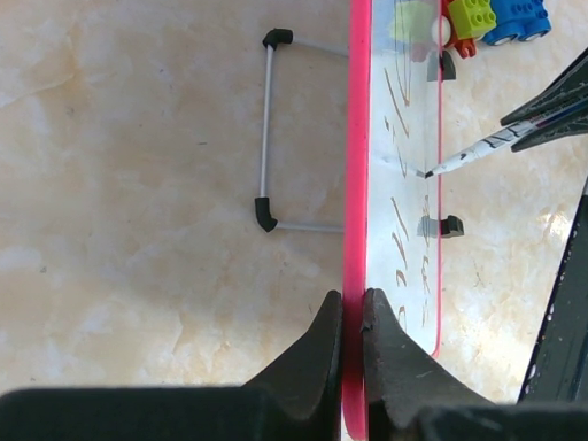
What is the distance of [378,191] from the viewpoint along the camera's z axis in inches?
6.25

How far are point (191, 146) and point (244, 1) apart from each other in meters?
0.124

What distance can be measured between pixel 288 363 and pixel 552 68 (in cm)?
55.6

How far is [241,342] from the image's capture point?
35.2 cm

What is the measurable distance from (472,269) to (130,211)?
29.4 centimetres

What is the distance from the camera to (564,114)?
25.5 centimetres

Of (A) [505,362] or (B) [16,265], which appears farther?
(A) [505,362]

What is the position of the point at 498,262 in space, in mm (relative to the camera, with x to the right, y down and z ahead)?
(197, 40, 454)

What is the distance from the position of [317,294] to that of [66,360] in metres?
0.170

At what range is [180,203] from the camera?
13.81 inches

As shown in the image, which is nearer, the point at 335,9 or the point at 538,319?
the point at 335,9

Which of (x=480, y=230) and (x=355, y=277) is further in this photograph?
(x=480, y=230)

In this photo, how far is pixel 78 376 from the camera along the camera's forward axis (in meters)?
0.314

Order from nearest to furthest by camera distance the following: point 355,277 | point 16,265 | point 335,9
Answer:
point 355,277 < point 16,265 < point 335,9

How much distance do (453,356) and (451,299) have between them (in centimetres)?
5.0

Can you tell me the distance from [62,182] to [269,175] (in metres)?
0.135

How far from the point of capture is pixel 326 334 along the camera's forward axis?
104 mm

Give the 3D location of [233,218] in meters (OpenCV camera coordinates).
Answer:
(-0.042, -0.001, 0.363)

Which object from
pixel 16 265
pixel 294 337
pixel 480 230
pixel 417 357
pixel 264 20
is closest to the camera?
pixel 417 357

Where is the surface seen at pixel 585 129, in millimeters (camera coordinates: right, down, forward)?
(154, -49, 246)

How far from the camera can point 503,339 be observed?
17.46 inches

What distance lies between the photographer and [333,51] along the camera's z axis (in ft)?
1.347

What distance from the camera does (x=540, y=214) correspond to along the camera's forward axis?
48.6cm
